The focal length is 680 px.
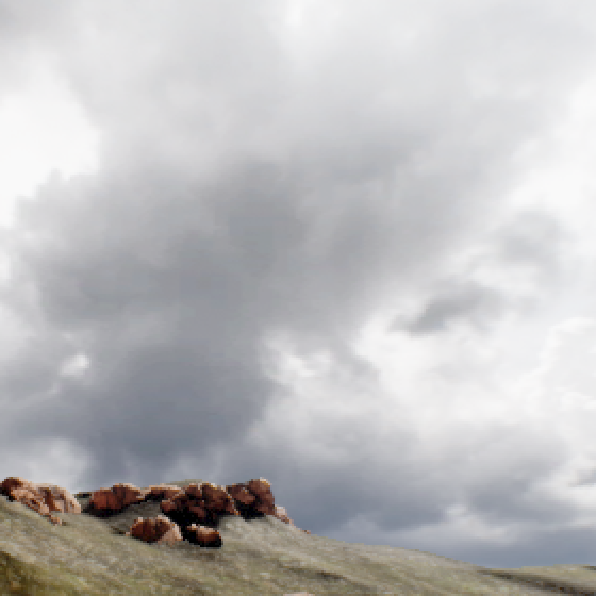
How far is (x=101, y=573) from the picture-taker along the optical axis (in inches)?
2588

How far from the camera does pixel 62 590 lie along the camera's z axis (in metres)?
55.2

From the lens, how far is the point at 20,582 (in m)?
54.2

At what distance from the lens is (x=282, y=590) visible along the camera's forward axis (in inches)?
2954

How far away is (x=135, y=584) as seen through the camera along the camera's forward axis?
65.8 metres

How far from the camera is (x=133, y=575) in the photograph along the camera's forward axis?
68.7m
